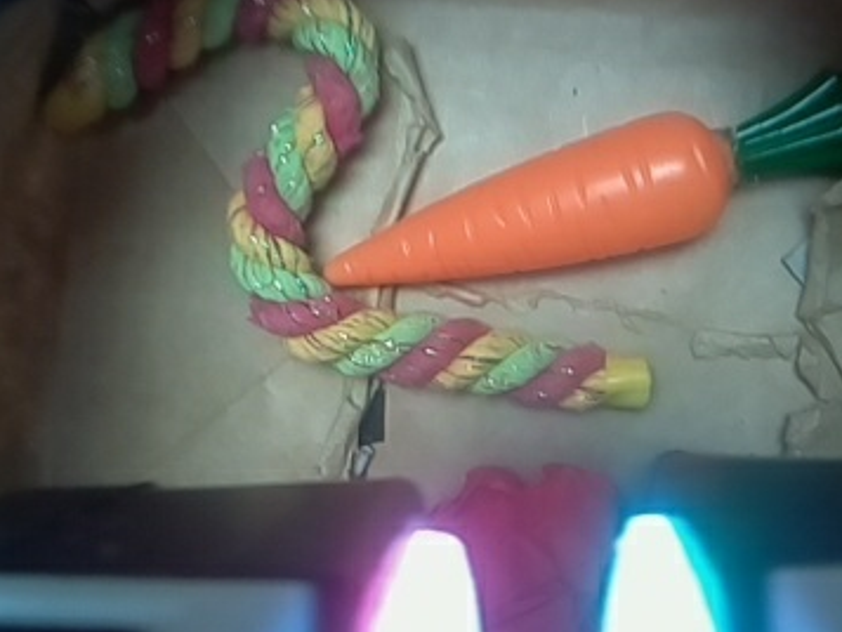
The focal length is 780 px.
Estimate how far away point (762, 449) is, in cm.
18.7
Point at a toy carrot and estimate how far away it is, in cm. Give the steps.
Location: (645, 185)
Edges: (583, 140), (616, 255)
Span in the image = sqrt((616 - 583)^2 + (255 - 140)^2) = 120 px
Physical span: about 2.7 cm
Depth = focal length * physical span / span in the image = 780 * 2.7 / 120 = 17.6 cm
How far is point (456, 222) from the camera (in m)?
0.178
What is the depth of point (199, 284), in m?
0.202
